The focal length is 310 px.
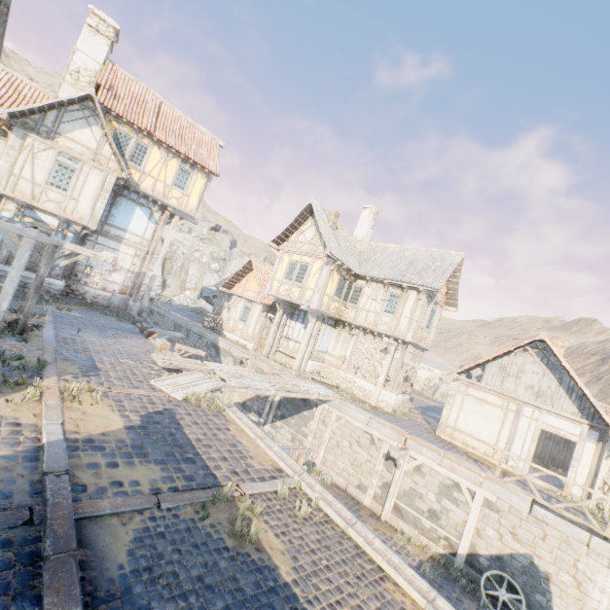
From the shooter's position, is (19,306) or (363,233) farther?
(363,233)

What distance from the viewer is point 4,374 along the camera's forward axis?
20.3ft

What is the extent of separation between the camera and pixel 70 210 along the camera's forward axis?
15227 millimetres

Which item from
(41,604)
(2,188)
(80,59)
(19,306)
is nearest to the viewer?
(41,604)

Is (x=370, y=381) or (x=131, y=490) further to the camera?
(x=370, y=381)

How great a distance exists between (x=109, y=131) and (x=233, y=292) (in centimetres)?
1257

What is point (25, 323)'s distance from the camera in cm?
911

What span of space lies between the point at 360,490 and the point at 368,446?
1.86m

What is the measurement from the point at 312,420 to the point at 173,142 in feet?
56.8

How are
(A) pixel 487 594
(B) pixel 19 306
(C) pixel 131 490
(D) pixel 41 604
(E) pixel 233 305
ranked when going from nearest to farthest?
(D) pixel 41 604 → (C) pixel 131 490 → (A) pixel 487 594 → (B) pixel 19 306 → (E) pixel 233 305

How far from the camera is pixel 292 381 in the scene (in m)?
15.1

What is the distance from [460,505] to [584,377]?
6666cm

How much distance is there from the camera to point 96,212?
51.9ft

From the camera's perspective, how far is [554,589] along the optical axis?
9459mm

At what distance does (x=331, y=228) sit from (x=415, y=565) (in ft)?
52.5

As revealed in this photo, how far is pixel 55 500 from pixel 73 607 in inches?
57.9

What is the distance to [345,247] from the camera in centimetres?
1968

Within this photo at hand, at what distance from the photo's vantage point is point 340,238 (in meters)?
19.5

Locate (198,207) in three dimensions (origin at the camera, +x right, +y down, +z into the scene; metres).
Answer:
(-6.67, -6.14, 19.59)

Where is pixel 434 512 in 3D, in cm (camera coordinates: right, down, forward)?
(486, 777, 1172)

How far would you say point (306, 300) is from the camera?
17827 mm

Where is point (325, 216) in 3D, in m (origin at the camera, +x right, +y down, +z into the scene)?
(1.26, -5.44, 19.05)

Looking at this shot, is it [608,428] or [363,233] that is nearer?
[608,428]
